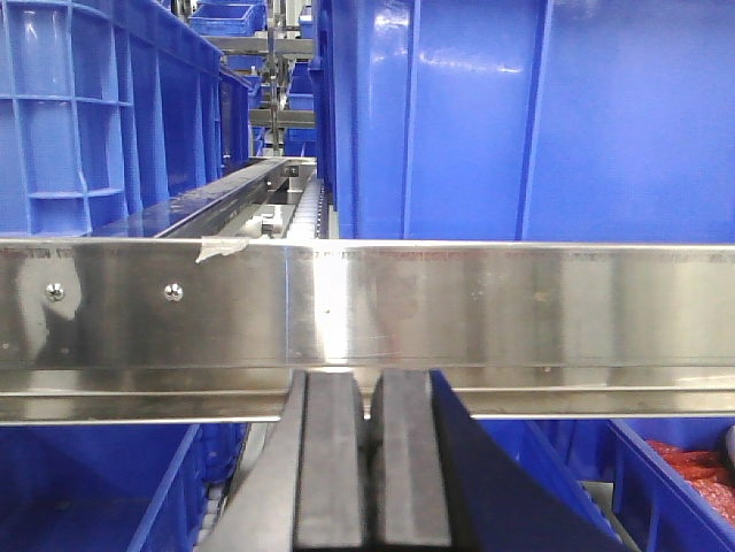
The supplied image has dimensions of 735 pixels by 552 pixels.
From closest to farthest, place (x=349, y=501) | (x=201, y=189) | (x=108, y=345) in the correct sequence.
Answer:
(x=349, y=501) < (x=108, y=345) < (x=201, y=189)

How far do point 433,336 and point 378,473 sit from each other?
0.669 ft

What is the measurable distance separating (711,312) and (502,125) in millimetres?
146

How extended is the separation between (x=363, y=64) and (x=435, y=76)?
0.037 m

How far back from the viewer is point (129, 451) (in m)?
0.905

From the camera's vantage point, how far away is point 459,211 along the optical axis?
31.0 centimetres

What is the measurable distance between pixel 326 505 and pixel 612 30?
28.8cm

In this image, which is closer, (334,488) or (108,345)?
(334,488)

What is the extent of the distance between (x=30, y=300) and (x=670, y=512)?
84.2cm

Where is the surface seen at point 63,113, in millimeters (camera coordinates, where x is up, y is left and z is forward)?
(77, 162, 306)

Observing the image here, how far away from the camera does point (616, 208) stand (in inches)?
12.44

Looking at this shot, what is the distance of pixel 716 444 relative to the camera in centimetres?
97.6

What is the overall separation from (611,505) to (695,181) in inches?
30.78

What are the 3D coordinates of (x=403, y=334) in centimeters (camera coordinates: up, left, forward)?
(-3.9, -1.8, 28.8)

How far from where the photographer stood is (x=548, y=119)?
0.300 metres

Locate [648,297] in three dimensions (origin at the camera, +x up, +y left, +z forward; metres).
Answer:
(-0.020, -0.144, 0.295)

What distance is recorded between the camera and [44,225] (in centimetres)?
31.1

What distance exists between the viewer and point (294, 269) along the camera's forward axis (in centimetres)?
27.8

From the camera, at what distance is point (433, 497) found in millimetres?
81

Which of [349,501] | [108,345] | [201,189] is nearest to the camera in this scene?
[349,501]

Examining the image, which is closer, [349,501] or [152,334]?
[349,501]

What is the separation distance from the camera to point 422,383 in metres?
0.108
